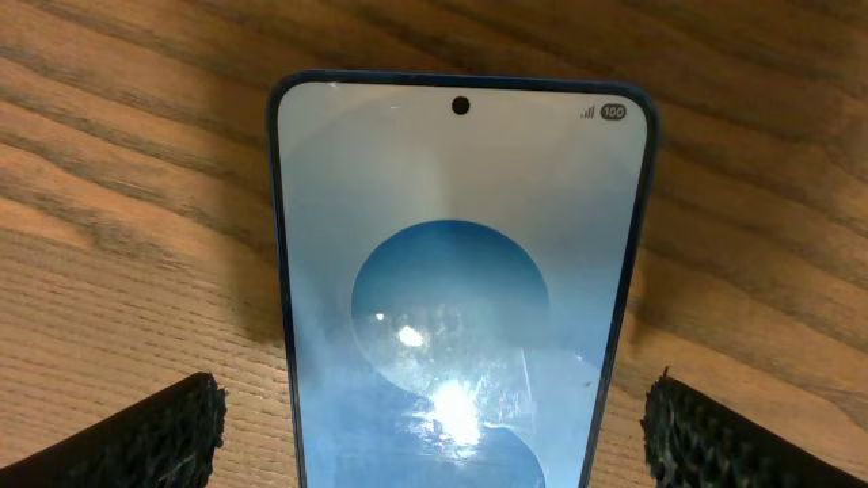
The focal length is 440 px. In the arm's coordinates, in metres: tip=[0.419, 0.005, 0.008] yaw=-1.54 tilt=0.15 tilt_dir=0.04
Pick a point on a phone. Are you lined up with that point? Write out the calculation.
Phone: pixel (463, 182)
Spot straight below the gripper: (433, 377)
Gap right in the image: about 0.005 m
Gap up in the image: about 0.046 m
Image right, in the arm's axes = (cos(yaw), sin(yaw)) = (cos(-1.54), sin(-1.54)) = (0.031, -1.000)
Image up, in the arm's axes = (-sin(yaw), cos(yaw)) = (1.000, 0.031)
Move = gap right * image right + gap up * image up = 0.005 * (0.031, -1.000) + 0.046 * (1.000, 0.031) = (0.046, -0.004) m
Target = tip + move = (0.419, 0.005) + (0.046, -0.004) = (0.465, 0.001) m
Length of the move = sqrt(0.046^2 + (-0.004)^2) = 0.046 m
Lined up (within 0.02 m)? 0.046 >= 0.02, so no
